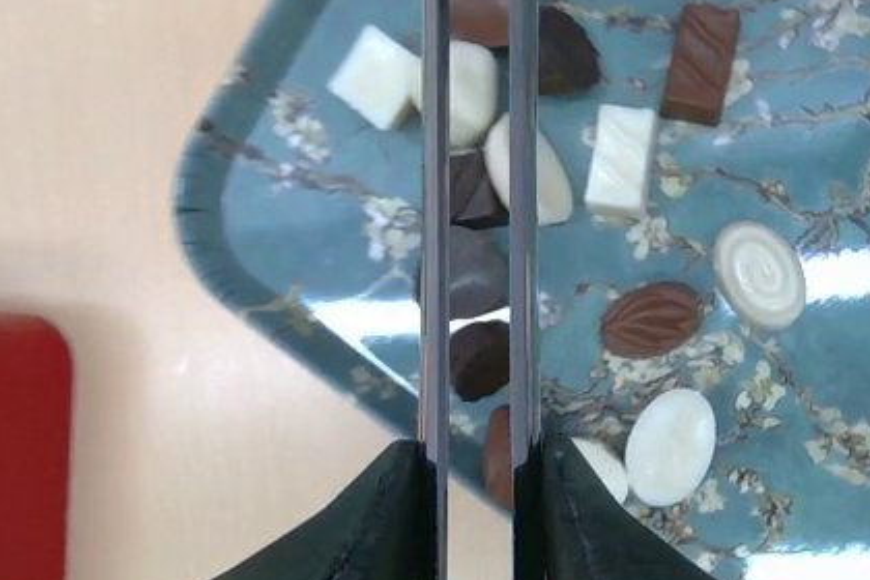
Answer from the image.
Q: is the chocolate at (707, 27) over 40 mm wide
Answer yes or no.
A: No.
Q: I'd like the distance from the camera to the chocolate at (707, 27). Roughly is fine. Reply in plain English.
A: The z-distance from the camera to the chocolate at (707, 27) is 260 mm.
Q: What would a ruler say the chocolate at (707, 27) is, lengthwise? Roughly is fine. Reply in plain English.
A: The physical length of the chocolate at (707, 27) comes to roughly 36 mm.
